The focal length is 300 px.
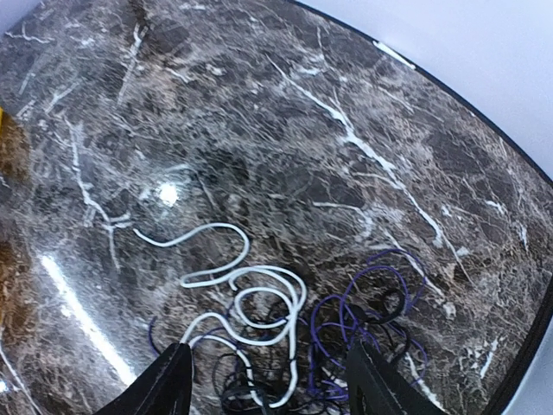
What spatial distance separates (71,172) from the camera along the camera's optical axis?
0.930 ft

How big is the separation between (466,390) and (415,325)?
9.0cm

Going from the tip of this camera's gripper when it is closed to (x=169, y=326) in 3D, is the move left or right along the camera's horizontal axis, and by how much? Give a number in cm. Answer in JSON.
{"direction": "left", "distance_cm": 8.4}

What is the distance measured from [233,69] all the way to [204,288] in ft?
0.790

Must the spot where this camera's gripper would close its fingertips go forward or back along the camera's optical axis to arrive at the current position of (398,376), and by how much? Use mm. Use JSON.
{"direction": "back", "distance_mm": 26}

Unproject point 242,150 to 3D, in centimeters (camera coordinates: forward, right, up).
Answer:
(27.9, -2.5, 5.6)

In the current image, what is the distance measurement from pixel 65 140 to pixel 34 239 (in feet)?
0.414

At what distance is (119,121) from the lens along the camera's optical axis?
0.301m

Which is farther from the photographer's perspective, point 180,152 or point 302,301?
point 180,152

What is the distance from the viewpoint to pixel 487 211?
0.247m

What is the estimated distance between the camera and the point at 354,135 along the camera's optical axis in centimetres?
28.0

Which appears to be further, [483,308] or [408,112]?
[408,112]

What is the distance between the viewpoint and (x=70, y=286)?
24.1 centimetres

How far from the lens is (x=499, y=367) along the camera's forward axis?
0.196 m

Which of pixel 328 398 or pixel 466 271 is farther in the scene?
pixel 466 271

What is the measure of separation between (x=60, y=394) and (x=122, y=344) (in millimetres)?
103

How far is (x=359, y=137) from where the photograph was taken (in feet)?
0.914

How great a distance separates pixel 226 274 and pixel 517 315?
29.0cm

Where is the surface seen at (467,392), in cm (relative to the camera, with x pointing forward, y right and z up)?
(19.2, 18.3, -16.9)

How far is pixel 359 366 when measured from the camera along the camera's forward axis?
8.4cm

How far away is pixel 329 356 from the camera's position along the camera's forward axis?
0.215 metres

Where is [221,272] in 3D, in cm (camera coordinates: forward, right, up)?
(24.2, -3.9, -5.4)

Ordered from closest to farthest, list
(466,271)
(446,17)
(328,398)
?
(328,398) < (466,271) < (446,17)

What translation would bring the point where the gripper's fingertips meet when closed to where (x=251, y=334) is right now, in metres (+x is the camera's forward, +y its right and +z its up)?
(0.131, -0.014, -0.049)

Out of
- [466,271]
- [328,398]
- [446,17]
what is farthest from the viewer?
[446,17]

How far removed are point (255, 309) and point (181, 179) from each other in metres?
0.137

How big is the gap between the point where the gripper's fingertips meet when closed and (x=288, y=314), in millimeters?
140
